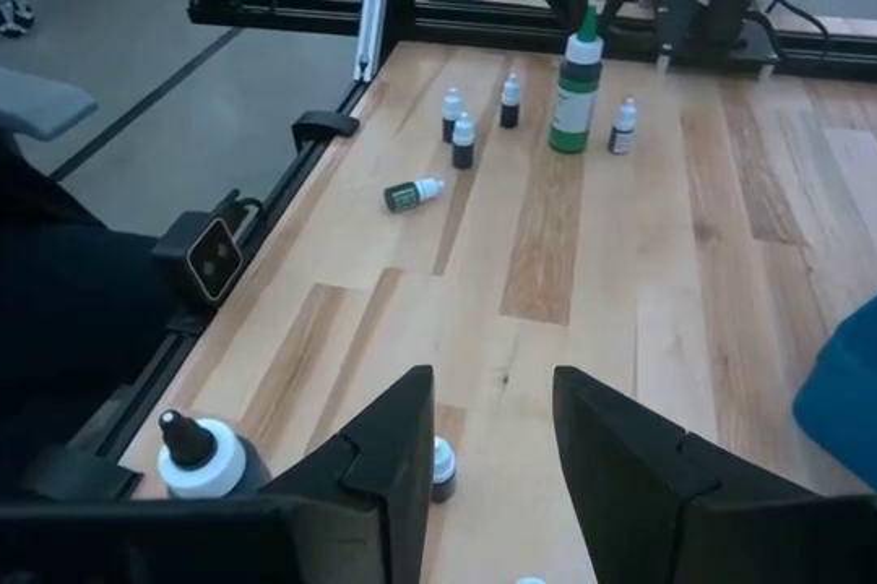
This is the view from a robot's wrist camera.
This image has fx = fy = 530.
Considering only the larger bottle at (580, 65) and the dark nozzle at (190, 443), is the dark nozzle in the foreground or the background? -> The foreground.
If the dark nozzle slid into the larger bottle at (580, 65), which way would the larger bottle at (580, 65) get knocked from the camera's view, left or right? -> Right.
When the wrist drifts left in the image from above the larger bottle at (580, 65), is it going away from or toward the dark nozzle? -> Toward.
